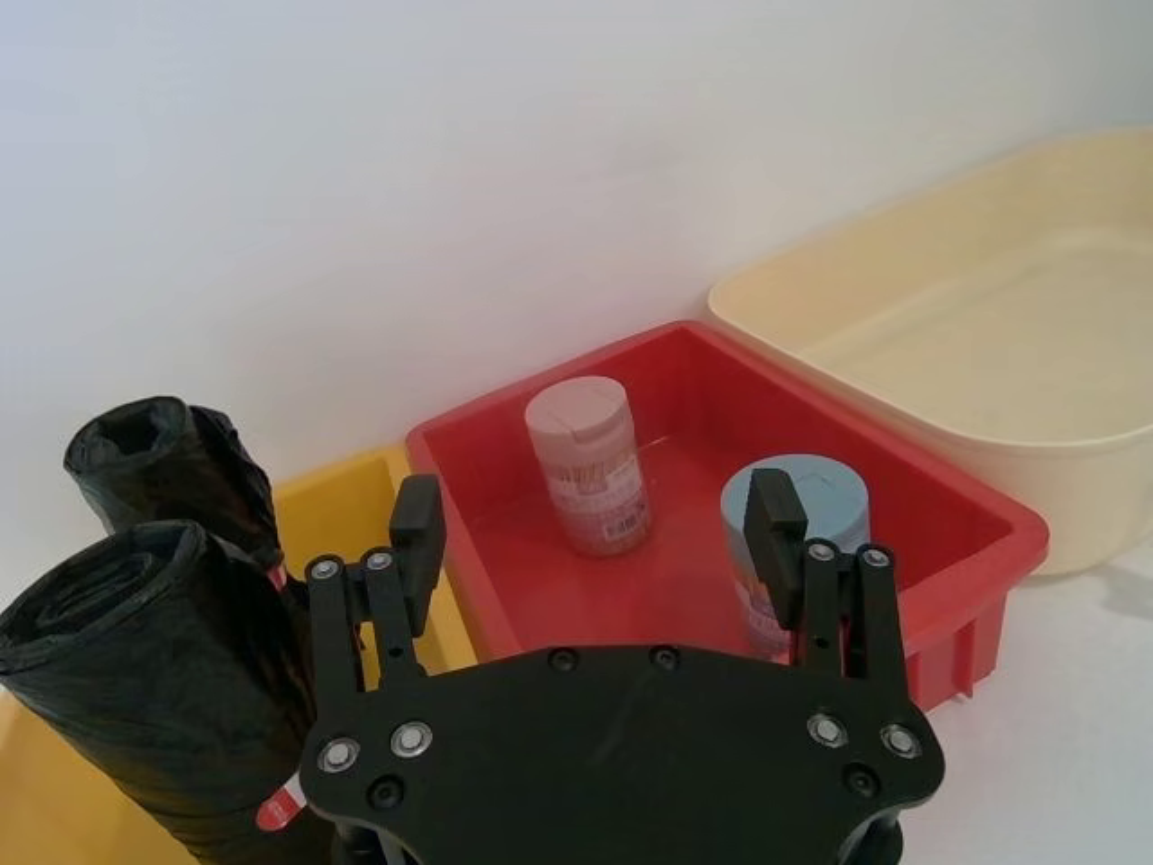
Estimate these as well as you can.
Operator: Let me know the length of the pink-lidded jar. In cm, please. A rough figure will do.
Robot: 9 cm
Operator: Please work out how wide the pink-lidded jar is. In cm, please. A rough figure will do.
Robot: 5 cm
Operator: Work out whether the pink-lidded jar or the garbage bag at 154,647 is the more distant one.
Robot: the pink-lidded jar
